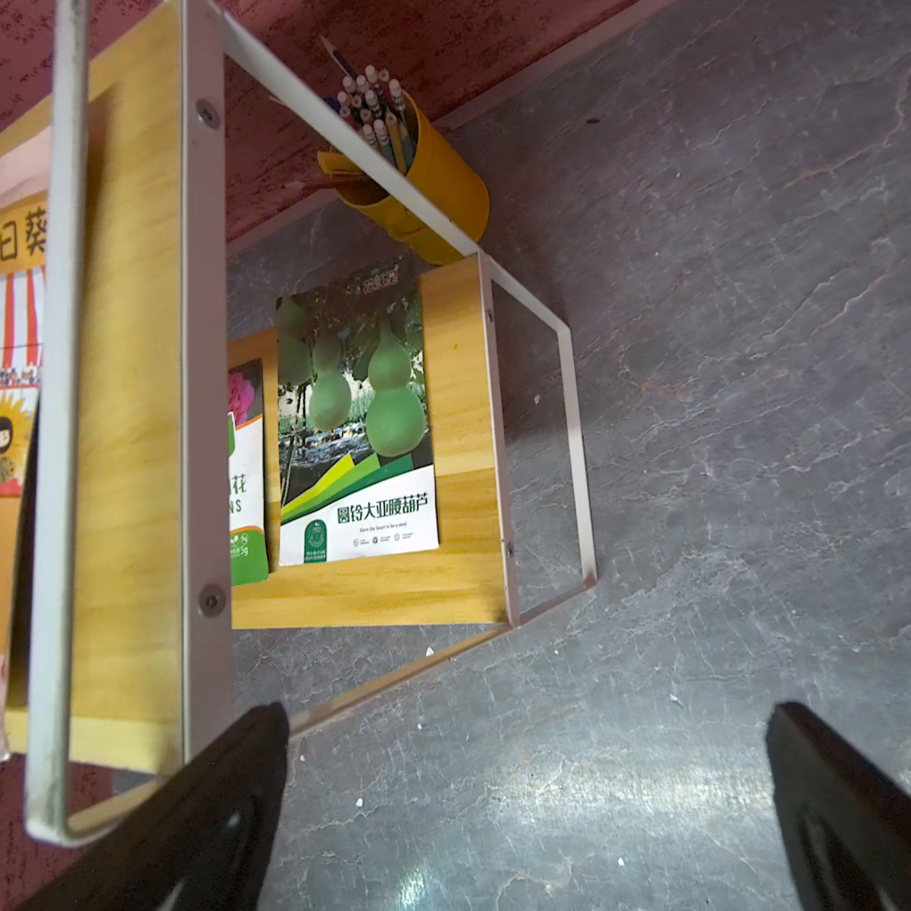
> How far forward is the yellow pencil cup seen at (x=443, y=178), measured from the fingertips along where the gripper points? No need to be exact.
16 inches
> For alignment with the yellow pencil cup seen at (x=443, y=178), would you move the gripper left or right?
left
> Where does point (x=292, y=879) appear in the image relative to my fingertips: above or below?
below
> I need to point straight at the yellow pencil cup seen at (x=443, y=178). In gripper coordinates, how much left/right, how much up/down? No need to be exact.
3 inches to the left; 3 inches up
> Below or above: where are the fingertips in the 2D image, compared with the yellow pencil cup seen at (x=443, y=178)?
below
